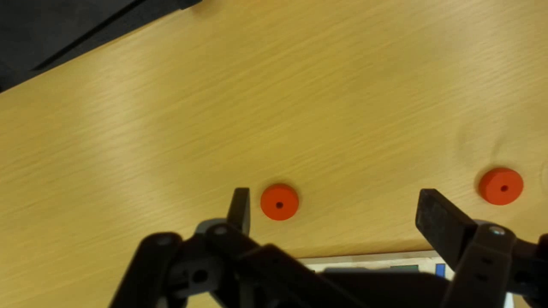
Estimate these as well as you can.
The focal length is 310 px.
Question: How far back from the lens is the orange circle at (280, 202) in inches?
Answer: 11.8 inches

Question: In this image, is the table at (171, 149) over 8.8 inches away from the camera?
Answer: Yes

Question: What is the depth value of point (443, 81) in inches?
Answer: 10.7 inches

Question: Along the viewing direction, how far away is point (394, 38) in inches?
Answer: 10.3 inches

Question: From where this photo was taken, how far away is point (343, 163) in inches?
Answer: 11.8 inches

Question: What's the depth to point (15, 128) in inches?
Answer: 11.3 inches

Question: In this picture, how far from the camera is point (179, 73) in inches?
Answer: 10.7 inches

